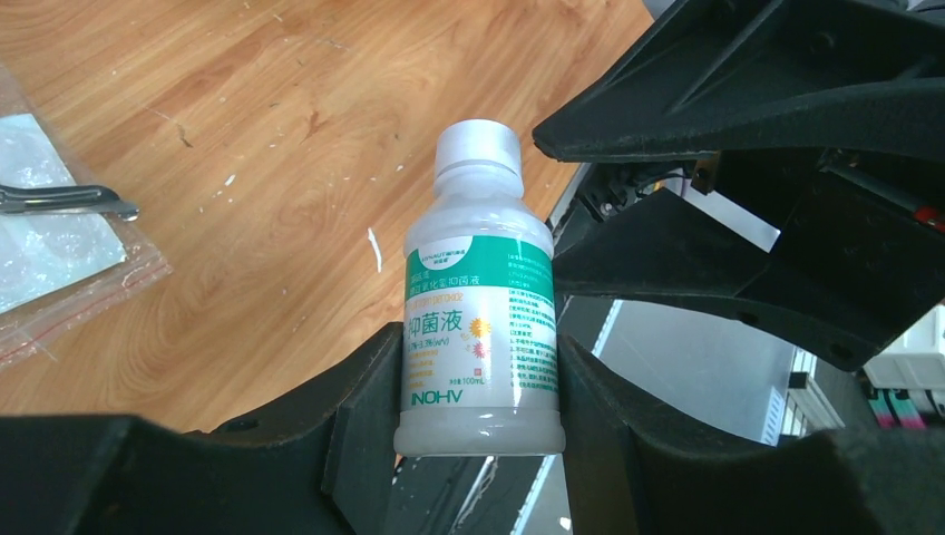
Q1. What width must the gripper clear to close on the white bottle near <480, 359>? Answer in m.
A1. Around 0.039 m.

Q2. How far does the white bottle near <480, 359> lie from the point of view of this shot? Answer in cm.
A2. Around 11.5 cm.

